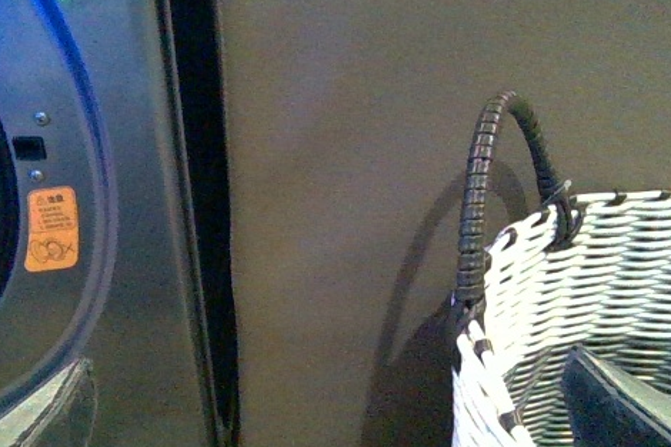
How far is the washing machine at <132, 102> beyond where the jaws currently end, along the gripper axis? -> 245 mm from the fingertips.
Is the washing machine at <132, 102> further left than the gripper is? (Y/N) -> Y
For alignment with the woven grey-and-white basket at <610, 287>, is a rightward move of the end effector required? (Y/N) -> Y
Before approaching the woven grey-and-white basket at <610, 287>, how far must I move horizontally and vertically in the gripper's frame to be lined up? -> You'd move 229 mm to the right and 157 mm down.
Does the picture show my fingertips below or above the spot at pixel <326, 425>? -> In the picture, the fingertips are above the spot at pixel <326, 425>.
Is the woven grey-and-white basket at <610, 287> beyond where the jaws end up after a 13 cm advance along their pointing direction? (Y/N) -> Y
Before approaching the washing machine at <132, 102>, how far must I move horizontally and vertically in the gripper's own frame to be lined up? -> The in-plane displacement from the gripper axis to the washing machine at <132, 102> amounts to 87 mm to the left and 26 mm down.
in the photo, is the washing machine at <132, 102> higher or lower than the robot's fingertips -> The washing machine at <132, 102> is higher in the photo.
